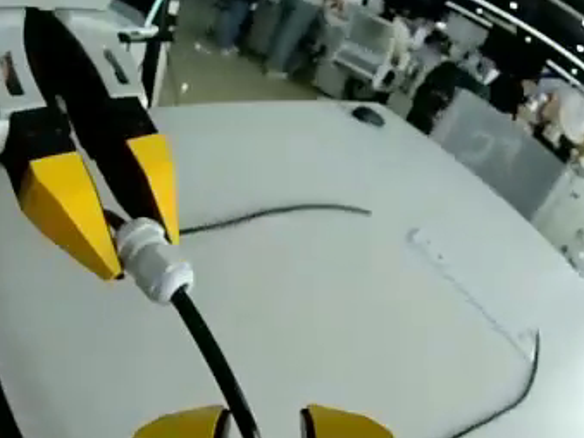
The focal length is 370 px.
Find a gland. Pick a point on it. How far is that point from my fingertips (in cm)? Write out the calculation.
Where the fingertips would meet: pixel (262, 399), depth ~ 12.5 cm
Gland: pixel (152, 257), depth ~ 12.2 cm
Forward = object depth - fingertip depth = 12.2 - 12.5 = -0.3 cm
Right of the fingertips ~ -3.8 cm
Down from the fingertips ~ -5.3 cm
Distance = sqrt(forward**2 + right**2 + down**2) = sqrt((-0.3)**2 + (-3.8)**2 + (-5.3)**2) = 6.5 cm
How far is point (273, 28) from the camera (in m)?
3.498
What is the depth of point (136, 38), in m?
0.514
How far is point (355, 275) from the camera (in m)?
0.453
